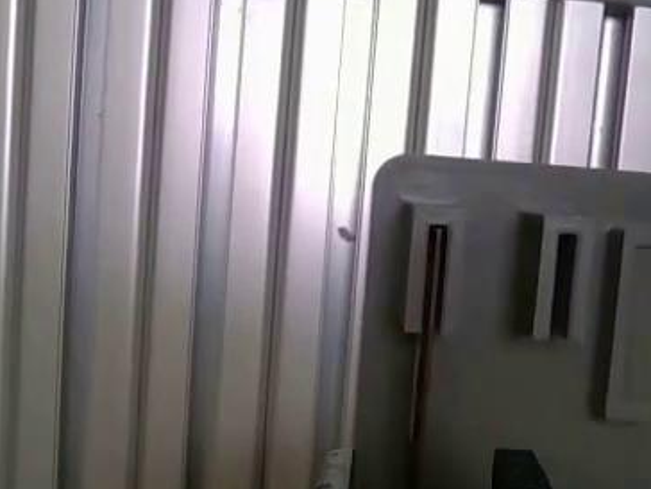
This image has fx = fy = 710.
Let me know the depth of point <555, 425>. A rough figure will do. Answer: 0.22 m
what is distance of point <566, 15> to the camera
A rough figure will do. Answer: 0.21 m
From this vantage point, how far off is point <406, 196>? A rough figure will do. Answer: 0.21 m
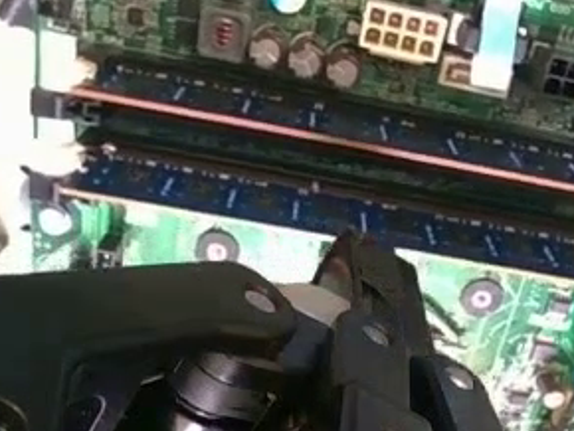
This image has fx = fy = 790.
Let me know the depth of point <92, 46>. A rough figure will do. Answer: 0.20 m
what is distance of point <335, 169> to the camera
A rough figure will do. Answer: 0.20 m
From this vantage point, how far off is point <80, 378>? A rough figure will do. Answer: 0.08 m
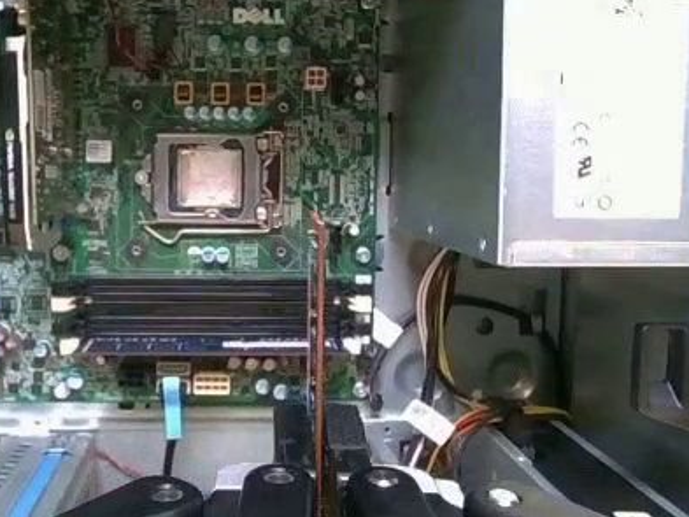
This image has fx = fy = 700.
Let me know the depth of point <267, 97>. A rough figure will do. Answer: 0.35 m
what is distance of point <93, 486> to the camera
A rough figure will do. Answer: 0.37 m
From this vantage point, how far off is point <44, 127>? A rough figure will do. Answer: 0.28 m
